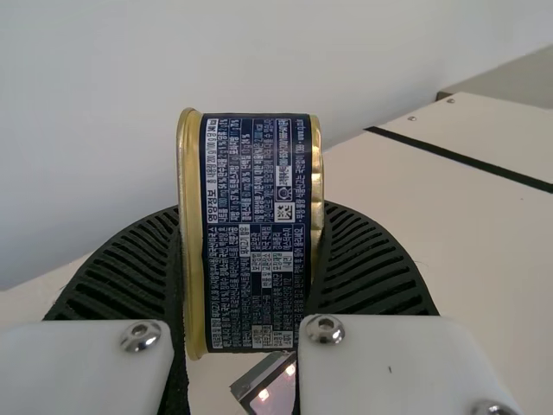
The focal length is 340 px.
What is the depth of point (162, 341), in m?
0.065
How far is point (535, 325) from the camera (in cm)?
27.3
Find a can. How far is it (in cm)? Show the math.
Pixel: (251, 168)
Endpoints: (247, 114), (257, 350)
Size in the image = sqrt((257 - 247)^2 + (350 - 114)^2) = 236 px
True size ≈ 7.8 cm
Depth = focal length * true size / size in the image = 340 * 7.8 / 236 = 11.2 cm
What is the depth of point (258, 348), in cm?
11.3
